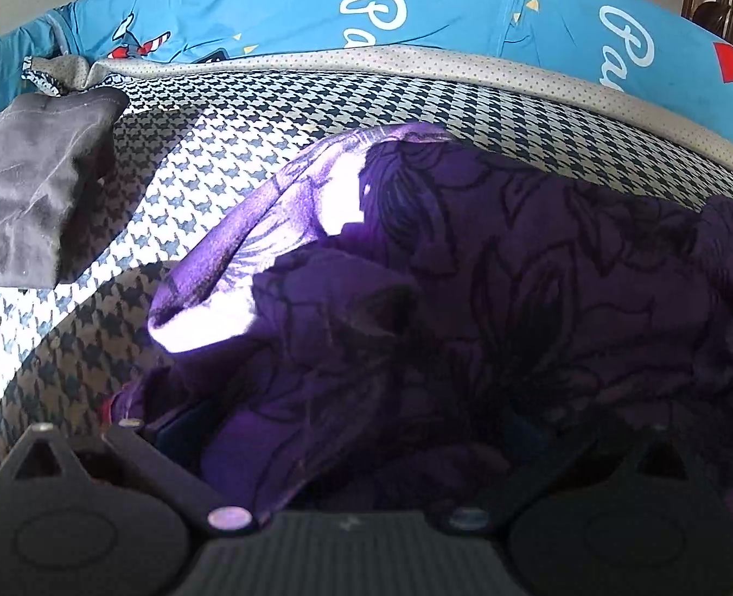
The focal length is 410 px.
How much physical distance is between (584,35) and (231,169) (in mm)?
426

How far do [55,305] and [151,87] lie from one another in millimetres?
377

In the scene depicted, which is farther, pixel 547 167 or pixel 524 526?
pixel 547 167

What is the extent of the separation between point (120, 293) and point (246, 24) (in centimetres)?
41.3

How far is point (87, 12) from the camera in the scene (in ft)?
1.403

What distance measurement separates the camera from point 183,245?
0.237 m

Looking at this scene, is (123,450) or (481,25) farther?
(481,25)

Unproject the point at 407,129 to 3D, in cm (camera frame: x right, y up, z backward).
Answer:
(2.0, 7.8, -17.6)

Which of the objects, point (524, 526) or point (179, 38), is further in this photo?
point (179, 38)

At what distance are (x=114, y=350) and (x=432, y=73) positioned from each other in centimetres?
41.8

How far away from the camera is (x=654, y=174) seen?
30.2cm

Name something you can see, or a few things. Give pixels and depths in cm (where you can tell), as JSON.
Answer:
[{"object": "purple floral garment", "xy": [529, 283]}, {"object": "houndstooth bed cover", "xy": [242, 109], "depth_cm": 35.8}, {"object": "folded grey garment", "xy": [3, 201]}]

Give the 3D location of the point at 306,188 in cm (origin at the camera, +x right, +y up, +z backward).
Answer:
(-2.5, 4.6, -16.4)

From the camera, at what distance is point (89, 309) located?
199mm

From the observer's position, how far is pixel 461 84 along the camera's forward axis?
40.7 centimetres

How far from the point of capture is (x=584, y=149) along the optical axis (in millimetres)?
317

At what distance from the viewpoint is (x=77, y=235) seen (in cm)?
24.1

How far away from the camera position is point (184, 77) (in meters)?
0.449
